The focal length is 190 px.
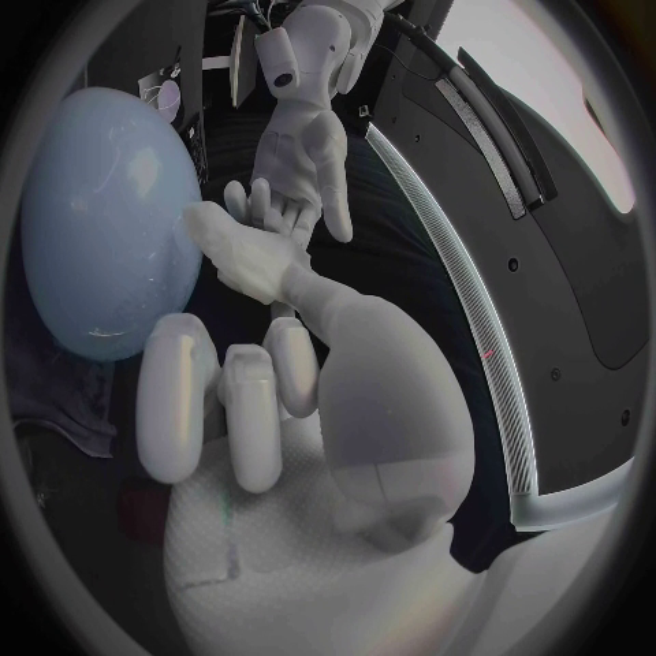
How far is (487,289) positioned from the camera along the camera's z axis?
937mm

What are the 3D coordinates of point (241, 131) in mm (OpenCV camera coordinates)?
(-738, -1414, 1196)

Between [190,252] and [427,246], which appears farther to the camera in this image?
[427,246]

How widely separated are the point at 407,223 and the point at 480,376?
1045 mm

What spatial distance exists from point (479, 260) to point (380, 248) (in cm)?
73.7

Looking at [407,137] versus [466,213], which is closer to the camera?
[466,213]

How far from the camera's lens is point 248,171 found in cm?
97.6

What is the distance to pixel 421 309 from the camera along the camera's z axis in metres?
0.97

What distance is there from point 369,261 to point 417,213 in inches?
35.67

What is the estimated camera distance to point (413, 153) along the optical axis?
1.38 meters

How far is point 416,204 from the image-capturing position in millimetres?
1400

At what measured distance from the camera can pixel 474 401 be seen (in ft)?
2.83

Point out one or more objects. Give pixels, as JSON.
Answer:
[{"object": "mask", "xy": [246, 260]}]

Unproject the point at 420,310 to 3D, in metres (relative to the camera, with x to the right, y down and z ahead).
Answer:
(0.554, -0.076, 0.962)

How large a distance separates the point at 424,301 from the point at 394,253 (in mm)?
301

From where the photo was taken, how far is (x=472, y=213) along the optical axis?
3.198ft

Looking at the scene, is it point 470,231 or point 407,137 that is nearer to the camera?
point 470,231

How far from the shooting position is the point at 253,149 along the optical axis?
109.8 cm
